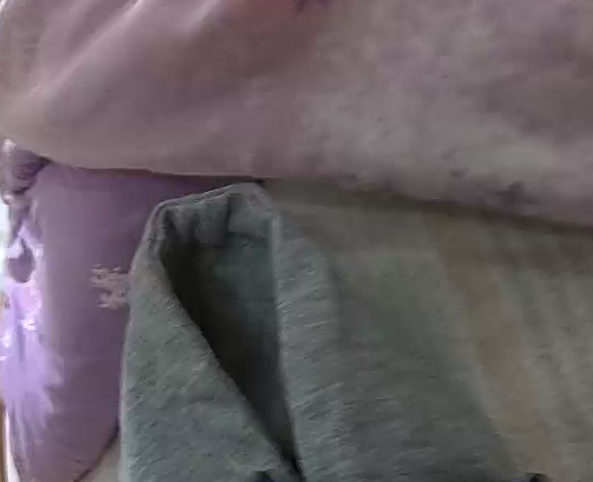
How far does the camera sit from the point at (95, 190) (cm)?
32.6 cm
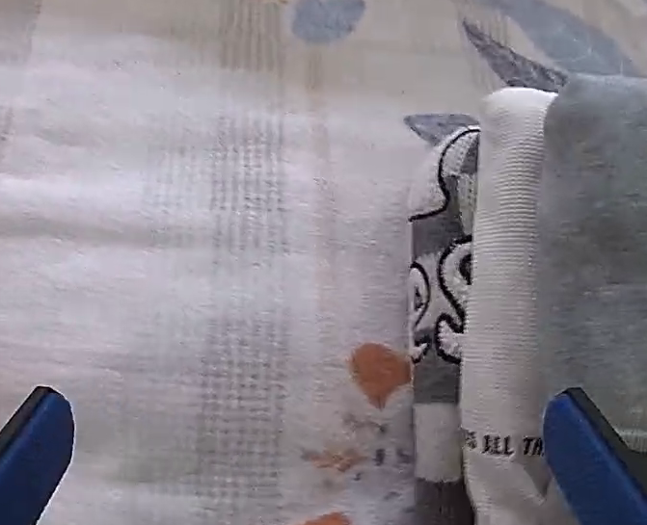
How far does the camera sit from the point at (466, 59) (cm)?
50.0 cm
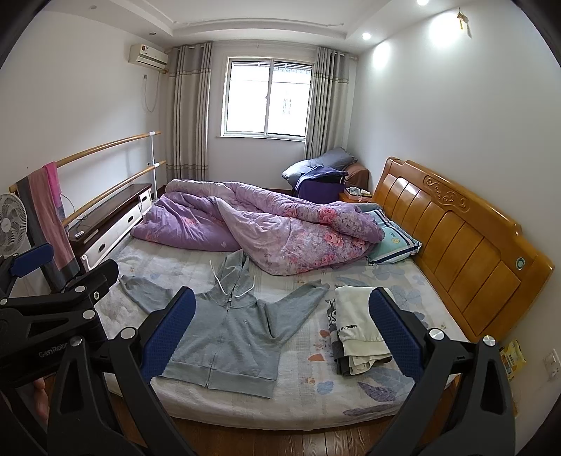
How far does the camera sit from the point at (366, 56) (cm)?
226.0 cm
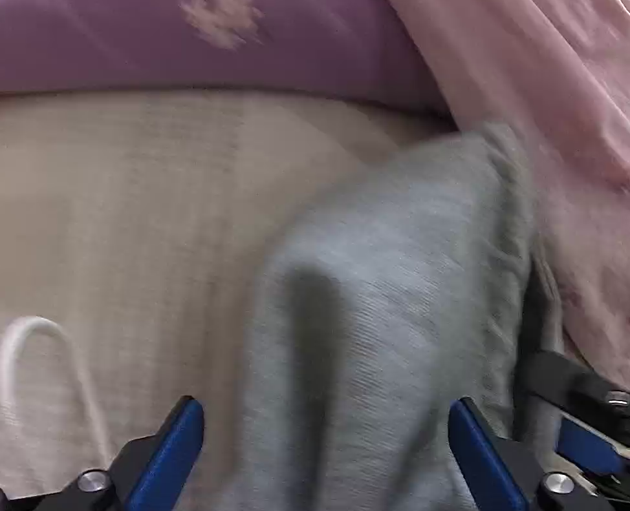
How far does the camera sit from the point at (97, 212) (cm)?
14.1 cm
